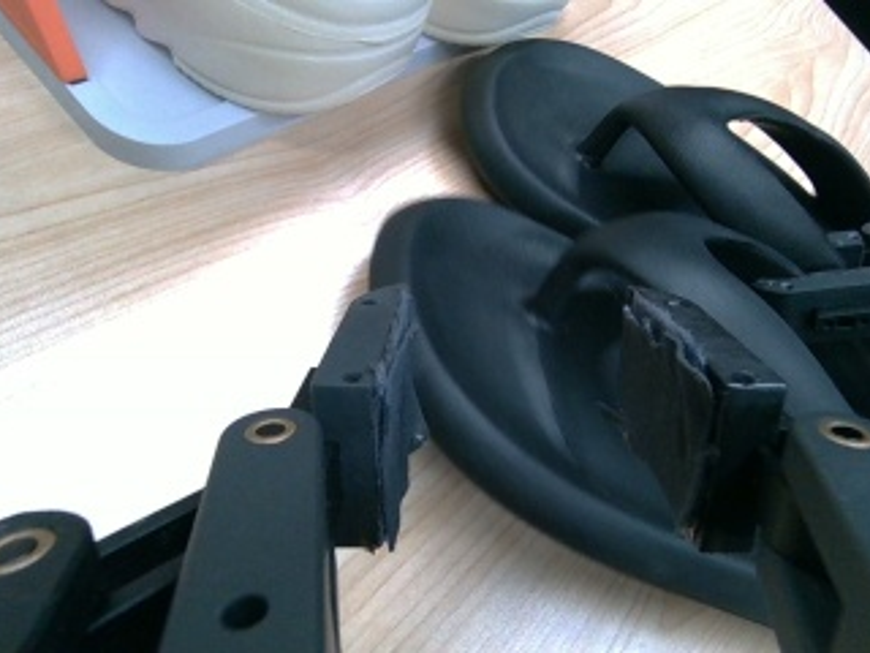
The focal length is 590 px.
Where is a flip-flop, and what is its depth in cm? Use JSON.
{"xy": [517, 382], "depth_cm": 17.2}
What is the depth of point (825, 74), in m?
0.413
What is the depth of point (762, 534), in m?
0.077
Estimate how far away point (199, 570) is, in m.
0.053
